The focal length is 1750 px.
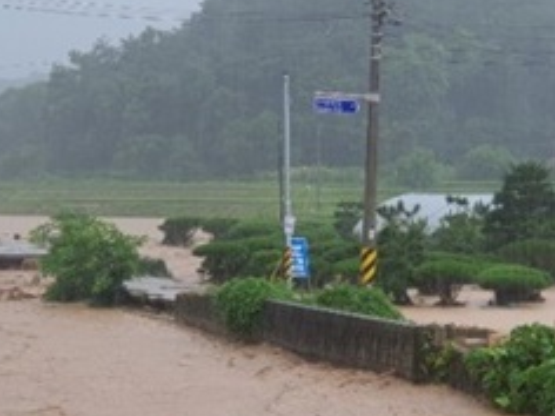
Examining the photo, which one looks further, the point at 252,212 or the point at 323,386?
the point at 252,212

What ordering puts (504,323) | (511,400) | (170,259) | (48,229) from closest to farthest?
1. (511,400)
2. (504,323)
3. (48,229)
4. (170,259)

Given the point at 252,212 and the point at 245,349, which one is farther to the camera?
the point at 252,212

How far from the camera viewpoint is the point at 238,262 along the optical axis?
4438cm

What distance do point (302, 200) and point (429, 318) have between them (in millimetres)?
39898

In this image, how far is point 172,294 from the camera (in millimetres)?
36974

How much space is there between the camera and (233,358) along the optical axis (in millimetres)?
28275

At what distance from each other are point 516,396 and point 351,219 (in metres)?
34.4

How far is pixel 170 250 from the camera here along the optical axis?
63654 mm

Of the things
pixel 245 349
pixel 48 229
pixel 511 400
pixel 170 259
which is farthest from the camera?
pixel 170 259

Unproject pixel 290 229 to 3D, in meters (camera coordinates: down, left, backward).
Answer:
(0.43, -0.26, -35.66)

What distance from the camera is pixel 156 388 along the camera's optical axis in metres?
24.8

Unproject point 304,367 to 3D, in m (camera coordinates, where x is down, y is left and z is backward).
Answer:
(2.42, -0.41, -26.40)

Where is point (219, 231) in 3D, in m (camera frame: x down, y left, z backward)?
(0.82, 2.01, -61.10)

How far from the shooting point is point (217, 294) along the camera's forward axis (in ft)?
103

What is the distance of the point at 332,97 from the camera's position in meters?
31.0

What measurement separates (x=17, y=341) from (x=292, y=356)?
20.5 feet

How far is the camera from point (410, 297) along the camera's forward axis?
4101cm

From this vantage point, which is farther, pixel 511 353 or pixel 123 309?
pixel 123 309

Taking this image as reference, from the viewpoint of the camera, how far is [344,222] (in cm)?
5454

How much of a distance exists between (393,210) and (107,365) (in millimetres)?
22797

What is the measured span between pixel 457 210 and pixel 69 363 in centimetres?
2773

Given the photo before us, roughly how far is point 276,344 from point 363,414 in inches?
284
